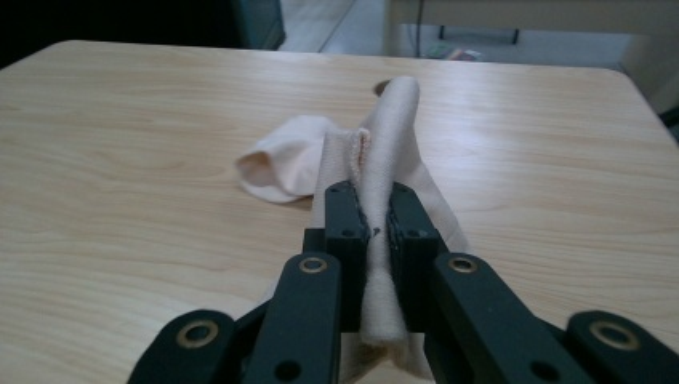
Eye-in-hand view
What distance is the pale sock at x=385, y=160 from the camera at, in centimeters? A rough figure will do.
10
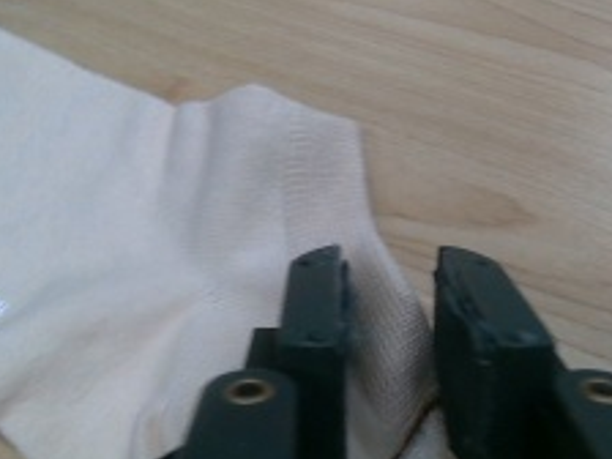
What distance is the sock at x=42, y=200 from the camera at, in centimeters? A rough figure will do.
14
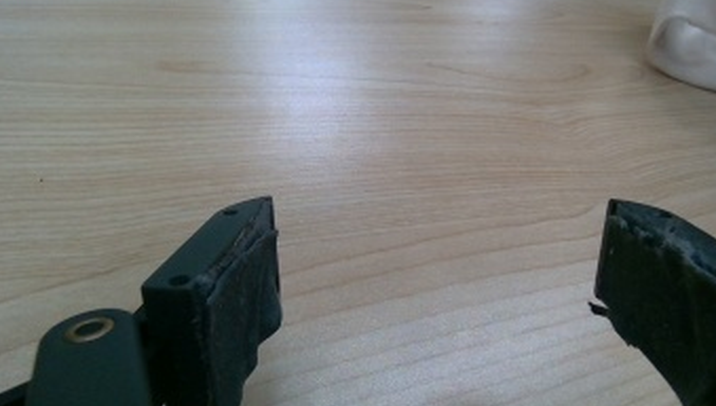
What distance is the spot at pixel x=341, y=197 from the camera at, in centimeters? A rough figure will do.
15
